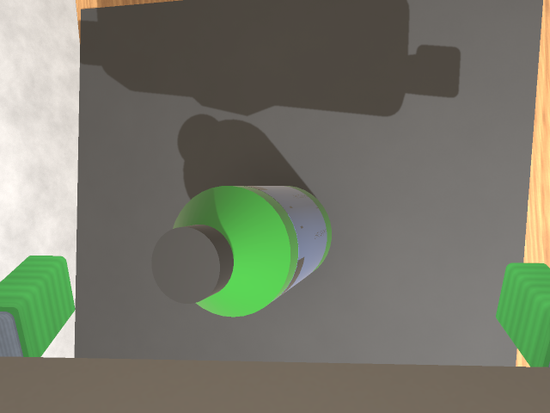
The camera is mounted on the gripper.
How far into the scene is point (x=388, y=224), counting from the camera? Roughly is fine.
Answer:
11 inches
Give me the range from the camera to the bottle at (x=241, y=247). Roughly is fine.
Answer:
8 inches
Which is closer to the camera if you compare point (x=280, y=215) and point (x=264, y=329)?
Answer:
Point (x=280, y=215)
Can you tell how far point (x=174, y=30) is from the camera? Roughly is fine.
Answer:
13 inches
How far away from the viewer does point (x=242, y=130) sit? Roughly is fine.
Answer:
12 inches
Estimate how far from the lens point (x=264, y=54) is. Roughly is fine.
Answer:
12 inches
